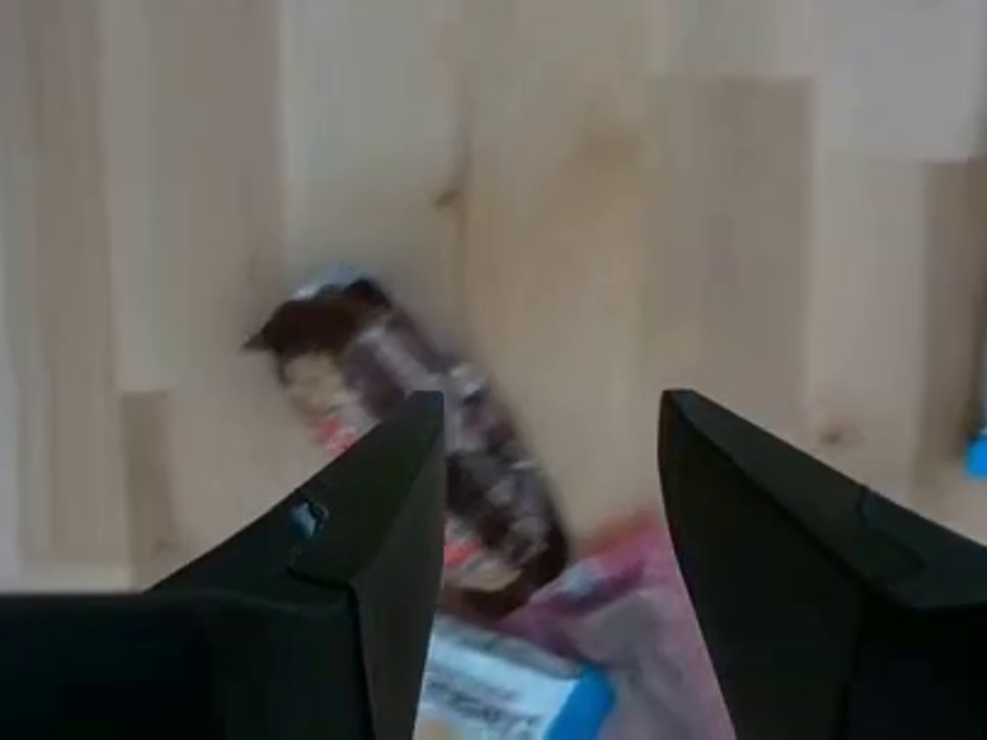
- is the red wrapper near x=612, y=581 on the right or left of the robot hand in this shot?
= right
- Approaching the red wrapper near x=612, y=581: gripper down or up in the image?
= down
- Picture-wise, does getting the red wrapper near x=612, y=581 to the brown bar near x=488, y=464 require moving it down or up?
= up
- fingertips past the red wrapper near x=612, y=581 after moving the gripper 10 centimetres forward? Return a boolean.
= True
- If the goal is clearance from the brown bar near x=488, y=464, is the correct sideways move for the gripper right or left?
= right
